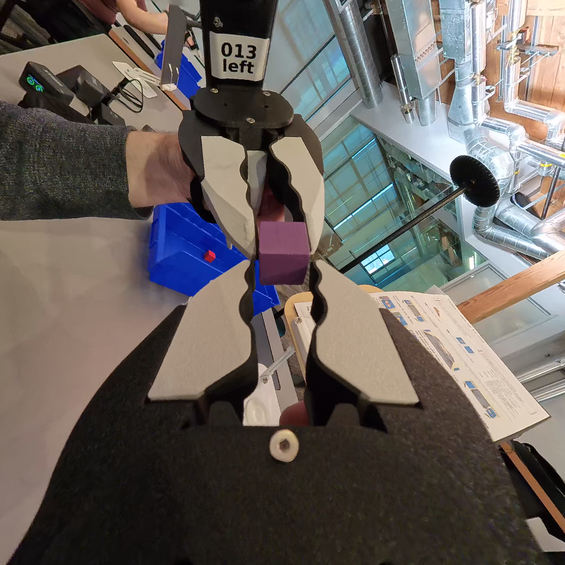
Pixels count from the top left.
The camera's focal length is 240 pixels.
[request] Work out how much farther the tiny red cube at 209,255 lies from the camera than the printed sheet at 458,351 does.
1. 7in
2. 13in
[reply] 1
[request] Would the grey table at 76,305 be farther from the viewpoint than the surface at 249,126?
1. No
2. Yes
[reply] 2
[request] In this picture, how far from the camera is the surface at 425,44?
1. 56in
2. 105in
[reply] 2
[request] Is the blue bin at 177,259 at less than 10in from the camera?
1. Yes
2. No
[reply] 2
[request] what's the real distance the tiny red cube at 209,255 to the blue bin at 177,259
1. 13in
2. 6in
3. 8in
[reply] 3
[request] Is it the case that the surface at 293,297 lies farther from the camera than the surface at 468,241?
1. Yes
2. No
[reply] 2
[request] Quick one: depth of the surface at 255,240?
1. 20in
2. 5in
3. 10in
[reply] 2
